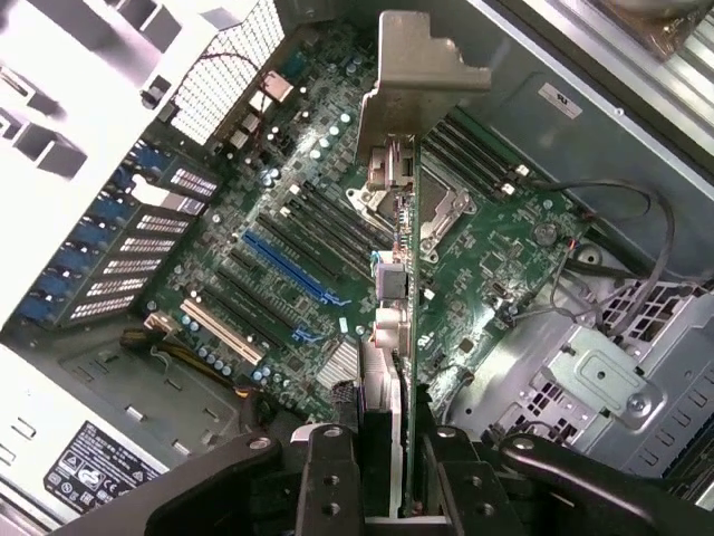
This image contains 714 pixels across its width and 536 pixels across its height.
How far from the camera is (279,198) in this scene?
39.4 cm

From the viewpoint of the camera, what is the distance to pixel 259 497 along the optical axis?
0.096 m

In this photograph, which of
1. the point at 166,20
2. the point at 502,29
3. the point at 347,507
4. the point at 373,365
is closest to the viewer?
the point at 347,507

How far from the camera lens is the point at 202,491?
0.084 m

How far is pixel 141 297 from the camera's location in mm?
400

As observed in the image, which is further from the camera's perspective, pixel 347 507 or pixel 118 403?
pixel 118 403

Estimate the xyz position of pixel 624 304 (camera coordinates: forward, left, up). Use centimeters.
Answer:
(38.8, -23.9, -2.7)

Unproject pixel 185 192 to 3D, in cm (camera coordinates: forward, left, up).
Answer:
(33.7, 13.1, 6.2)

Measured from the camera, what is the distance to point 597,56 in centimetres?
42.2

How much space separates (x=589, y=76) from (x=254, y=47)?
22.7 centimetres

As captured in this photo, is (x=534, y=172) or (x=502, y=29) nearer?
(x=502, y=29)

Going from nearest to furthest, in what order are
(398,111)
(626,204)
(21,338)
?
1. (398,111)
2. (21,338)
3. (626,204)

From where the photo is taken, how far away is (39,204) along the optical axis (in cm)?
41.4

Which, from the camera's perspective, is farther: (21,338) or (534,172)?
(534,172)

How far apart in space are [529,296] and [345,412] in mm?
315

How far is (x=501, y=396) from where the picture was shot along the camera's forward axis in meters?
0.418

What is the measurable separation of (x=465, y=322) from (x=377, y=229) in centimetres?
11.6

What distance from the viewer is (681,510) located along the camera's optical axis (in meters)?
0.078

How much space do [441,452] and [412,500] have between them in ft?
0.079

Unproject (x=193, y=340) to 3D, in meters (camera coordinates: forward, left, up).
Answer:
(0.400, 0.148, -0.061)

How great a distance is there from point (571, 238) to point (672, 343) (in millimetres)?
111

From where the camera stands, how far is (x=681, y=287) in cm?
34.1

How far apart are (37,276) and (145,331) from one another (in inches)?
4.00
